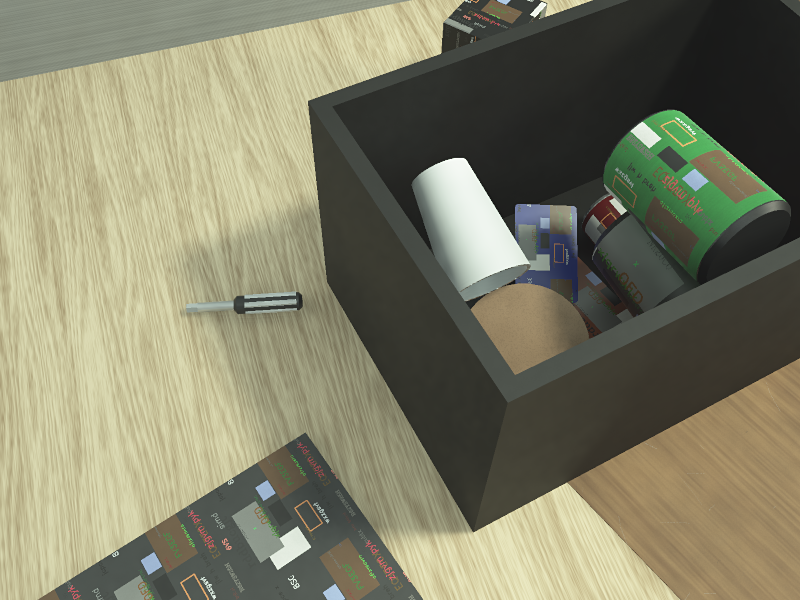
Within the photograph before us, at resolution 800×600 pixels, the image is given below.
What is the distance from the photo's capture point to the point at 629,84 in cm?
73.2

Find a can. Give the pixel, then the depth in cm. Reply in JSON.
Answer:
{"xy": [694, 196], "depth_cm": 53.7}

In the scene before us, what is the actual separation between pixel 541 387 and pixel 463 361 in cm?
5.4

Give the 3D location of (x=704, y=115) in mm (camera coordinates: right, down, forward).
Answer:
(280, -170, 773)

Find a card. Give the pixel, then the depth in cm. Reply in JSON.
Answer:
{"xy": [549, 247], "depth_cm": 72.6}

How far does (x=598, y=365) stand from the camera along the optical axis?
0.480m

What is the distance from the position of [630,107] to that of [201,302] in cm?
42.2

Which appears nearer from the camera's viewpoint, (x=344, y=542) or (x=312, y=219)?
(x=344, y=542)

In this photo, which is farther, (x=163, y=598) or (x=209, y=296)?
(x=209, y=296)

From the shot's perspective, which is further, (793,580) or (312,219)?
(312,219)

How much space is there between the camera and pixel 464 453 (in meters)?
0.573

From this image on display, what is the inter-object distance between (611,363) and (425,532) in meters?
0.230

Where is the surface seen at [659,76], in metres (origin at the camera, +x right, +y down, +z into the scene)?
(0.230, -0.198, 0.745)

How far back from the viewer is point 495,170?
733mm

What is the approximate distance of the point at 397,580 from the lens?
1.998 feet

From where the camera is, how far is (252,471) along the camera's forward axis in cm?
65.3

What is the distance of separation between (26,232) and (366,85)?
39.5 centimetres

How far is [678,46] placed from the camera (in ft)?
2.374

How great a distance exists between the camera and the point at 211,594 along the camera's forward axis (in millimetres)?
602
